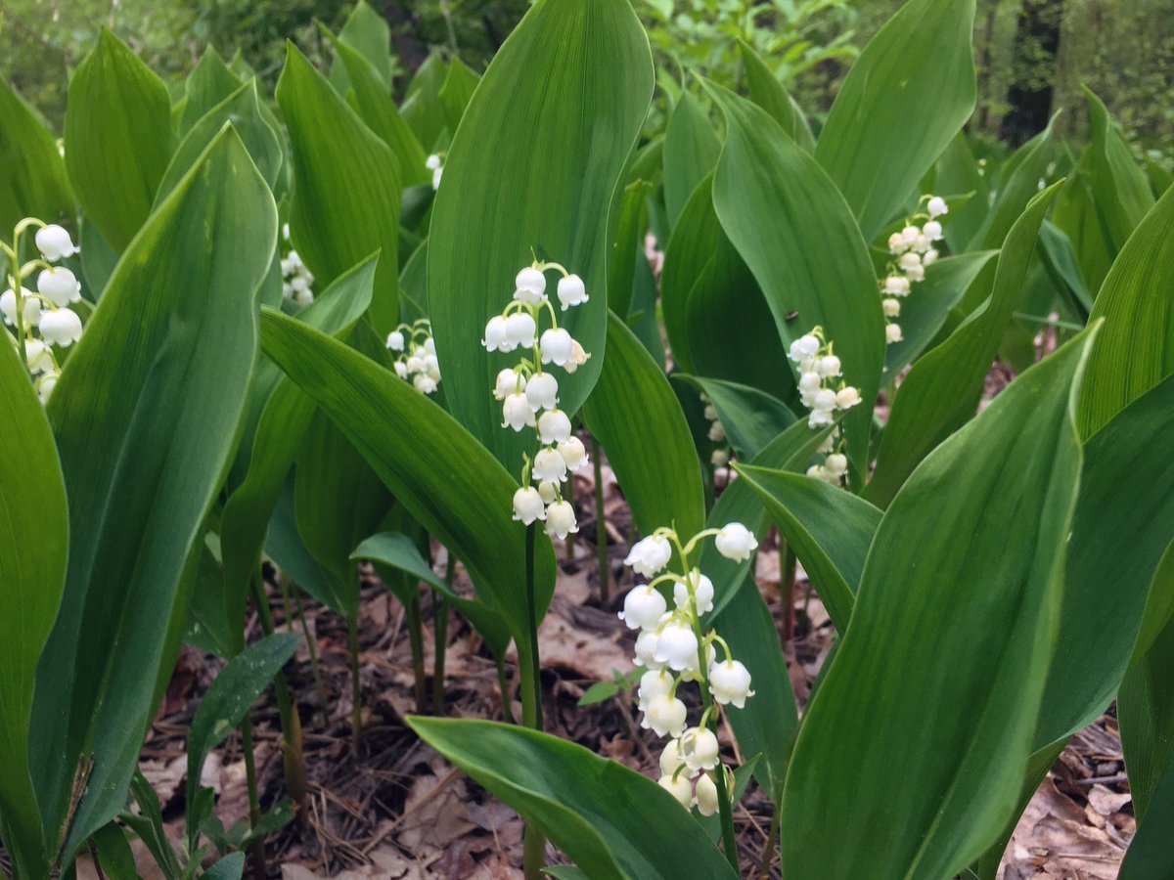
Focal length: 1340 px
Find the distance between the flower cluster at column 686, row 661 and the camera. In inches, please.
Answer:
10.8 in.
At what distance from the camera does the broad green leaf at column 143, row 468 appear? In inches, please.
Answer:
12.8 in.
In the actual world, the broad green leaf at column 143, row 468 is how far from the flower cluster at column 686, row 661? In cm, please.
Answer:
14.3 cm.
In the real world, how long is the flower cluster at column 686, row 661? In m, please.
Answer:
0.062 m.
